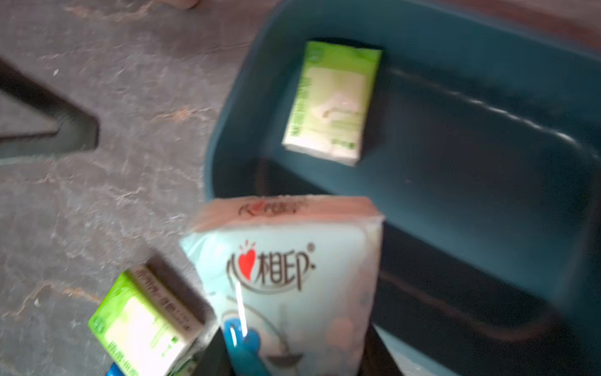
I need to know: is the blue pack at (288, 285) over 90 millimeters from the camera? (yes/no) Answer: No.
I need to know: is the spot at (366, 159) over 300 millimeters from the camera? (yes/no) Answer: No.
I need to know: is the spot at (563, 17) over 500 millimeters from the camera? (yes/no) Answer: No.
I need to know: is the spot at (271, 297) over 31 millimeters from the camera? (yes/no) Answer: Yes.
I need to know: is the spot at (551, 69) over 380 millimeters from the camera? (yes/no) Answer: No.
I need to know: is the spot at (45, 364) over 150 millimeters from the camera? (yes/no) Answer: Yes.
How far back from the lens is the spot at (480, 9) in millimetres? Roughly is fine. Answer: 205 millimeters.
